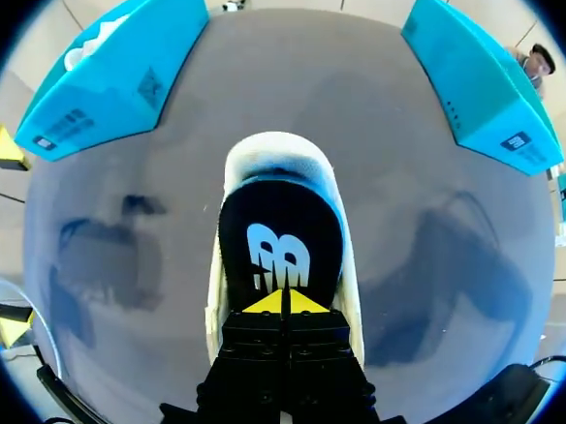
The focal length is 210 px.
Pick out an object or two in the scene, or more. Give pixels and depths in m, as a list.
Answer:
- black insole (277, 230): 0.085 m
- shoe (277, 158): 0.074 m

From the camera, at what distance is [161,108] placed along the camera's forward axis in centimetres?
20.7

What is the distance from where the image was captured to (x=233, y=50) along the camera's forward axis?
0.231 meters

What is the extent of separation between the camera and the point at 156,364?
0.156 m

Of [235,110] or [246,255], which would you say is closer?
[246,255]

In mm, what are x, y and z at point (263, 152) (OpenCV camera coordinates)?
(-7, -22, 74)

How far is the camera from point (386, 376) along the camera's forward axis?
152 mm

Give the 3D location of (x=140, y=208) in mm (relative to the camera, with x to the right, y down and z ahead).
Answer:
(-160, -5, 189)

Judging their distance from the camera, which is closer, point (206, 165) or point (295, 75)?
point (206, 165)

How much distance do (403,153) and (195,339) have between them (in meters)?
0.303

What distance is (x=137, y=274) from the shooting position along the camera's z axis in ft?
0.577

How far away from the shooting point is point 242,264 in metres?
0.095

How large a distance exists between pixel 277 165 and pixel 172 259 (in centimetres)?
16.4

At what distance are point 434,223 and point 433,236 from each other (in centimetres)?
1.6

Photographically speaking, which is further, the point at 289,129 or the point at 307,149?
the point at 289,129

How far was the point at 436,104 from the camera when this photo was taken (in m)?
0.215

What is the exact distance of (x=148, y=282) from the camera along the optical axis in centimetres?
17.5

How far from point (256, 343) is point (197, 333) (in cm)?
14.4
